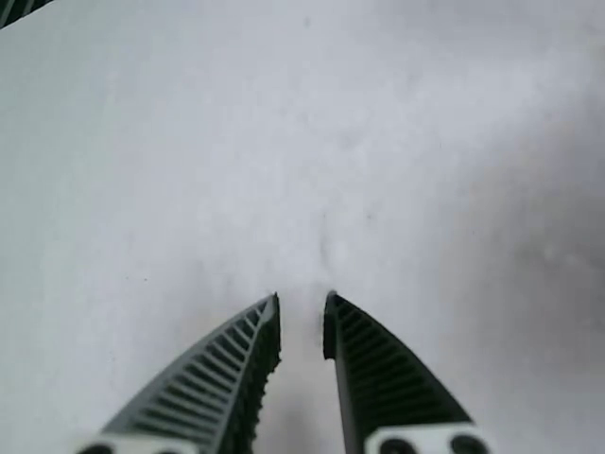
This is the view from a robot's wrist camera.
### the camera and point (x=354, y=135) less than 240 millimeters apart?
yep

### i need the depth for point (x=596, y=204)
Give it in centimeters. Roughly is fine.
Depth: 14 centimeters.

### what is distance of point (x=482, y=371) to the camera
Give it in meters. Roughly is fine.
I'd estimate 0.14 meters.

